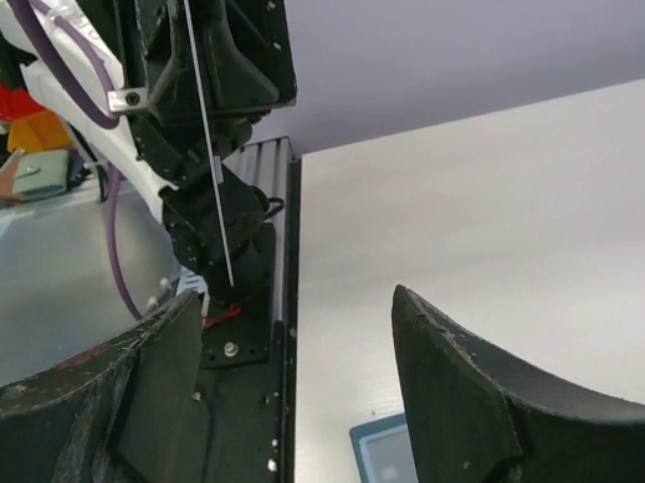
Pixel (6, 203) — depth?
792 millimetres
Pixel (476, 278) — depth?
472 millimetres
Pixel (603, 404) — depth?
71 millimetres
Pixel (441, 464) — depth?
102 millimetres
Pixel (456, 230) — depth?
526 millimetres
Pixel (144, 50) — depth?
187 millimetres
